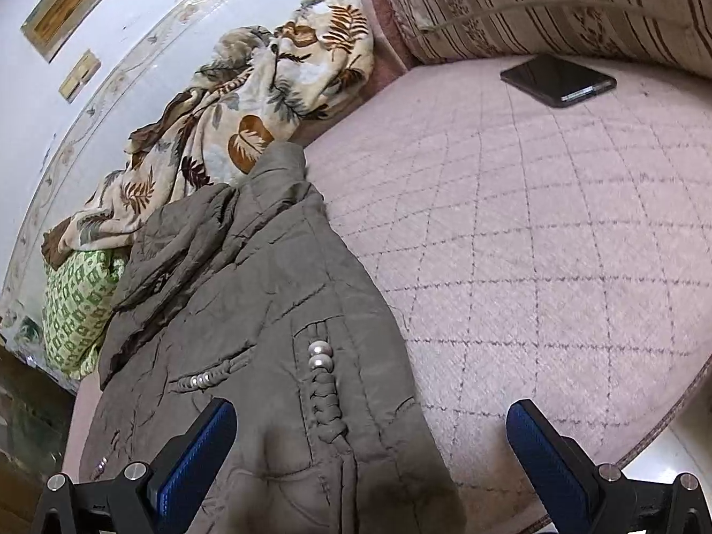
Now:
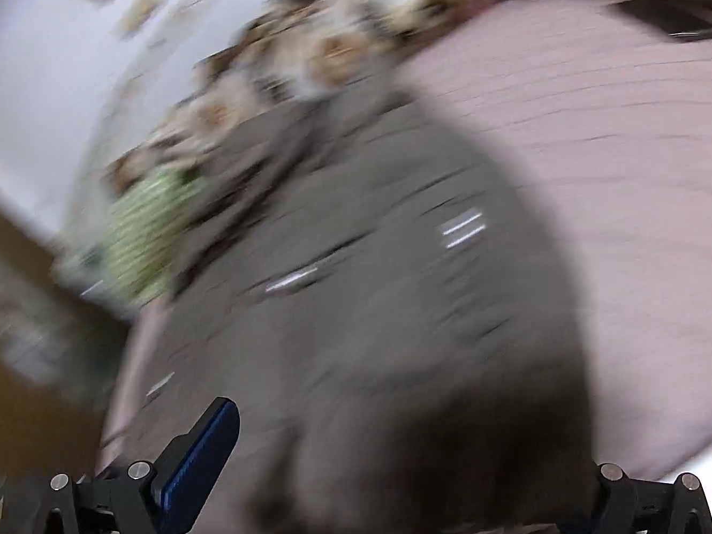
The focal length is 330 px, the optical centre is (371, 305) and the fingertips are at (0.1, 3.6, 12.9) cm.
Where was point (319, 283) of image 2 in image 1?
[224, 383]
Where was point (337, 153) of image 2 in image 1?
[245, 249]
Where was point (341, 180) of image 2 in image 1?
[245, 282]
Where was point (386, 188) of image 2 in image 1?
[281, 293]
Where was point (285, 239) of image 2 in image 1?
[199, 334]
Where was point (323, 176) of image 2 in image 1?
[231, 274]
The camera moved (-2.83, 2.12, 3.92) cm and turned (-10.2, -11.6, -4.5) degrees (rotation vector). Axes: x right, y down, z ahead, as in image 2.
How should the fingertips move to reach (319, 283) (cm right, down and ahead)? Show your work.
Same point in image 1: (224, 383)
Lens distortion: too large to triangulate
Depth by eye ≈ 19.0 cm
Right of the camera = (x − centre x) × depth / focal length = (319 − 371) × 19.0 / 330 = -3.0 cm
Down from the camera = (y − centre y) × depth / focal length = (283 − 305) × 19.0 / 330 = -1.3 cm
From the fingertips = (right, down, depth) − fingertips = (-3.0, -1.3, 19.0) − (0.1, 3.6, 12.9) = (-3.1, -4.9, 6.1) cm
Between the fingers? no
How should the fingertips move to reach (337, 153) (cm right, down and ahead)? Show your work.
Same point in image 1: (245, 249)
Lens distortion: too large to triangulate
Depth by eye ≈ 31.3 cm
Right of the camera ≈ -3.5 cm
Down from the camera ≈ -15.6 cm
From the fingertips = (right, down, depth) − fingertips = (-3.5, -15.6, 31.3) − (0.1, 3.6, 12.9) = (-3.6, -19.2, 18.4) cm
Between the fingers? no
